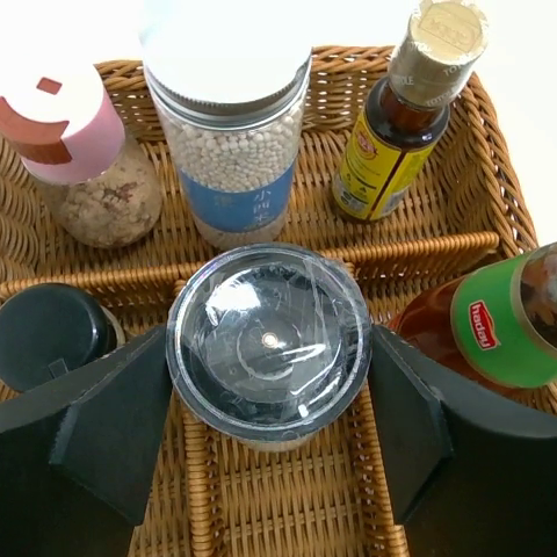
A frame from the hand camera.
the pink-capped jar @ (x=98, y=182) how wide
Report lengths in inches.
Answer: 1.9
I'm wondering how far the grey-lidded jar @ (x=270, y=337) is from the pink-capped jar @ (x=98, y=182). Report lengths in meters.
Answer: 0.132
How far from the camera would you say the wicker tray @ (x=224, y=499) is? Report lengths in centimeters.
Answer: 24.3
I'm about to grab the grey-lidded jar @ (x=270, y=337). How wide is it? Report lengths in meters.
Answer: 0.060
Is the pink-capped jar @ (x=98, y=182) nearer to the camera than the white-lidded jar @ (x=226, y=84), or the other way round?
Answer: white-lidded jar
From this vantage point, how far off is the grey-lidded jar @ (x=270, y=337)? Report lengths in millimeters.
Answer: 135
